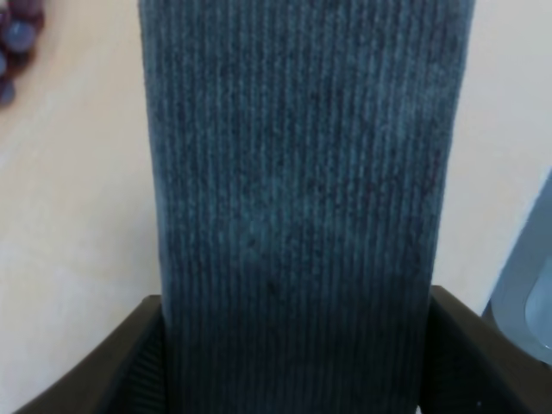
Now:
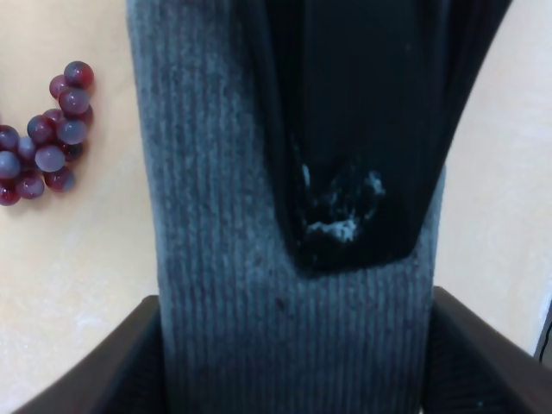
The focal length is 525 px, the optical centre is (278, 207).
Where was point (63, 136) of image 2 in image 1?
[7, 40]
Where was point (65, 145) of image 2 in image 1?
[7, 50]
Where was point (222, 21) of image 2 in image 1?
out of view
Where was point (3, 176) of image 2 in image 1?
out of view
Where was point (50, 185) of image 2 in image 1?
out of view
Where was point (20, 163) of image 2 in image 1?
out of view
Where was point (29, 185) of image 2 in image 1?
out of view
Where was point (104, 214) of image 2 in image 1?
[45, 135]
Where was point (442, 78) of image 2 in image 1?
moved
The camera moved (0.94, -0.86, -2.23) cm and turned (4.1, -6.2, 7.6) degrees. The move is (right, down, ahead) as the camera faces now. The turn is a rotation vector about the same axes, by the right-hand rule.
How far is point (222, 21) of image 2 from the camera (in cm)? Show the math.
In image 1: out of view, so can't triangulate
Depth ~ 8.9 cm
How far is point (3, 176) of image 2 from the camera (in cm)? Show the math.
In image 1: out of view, so can't triangulate
Depth ~ 35.4 cm
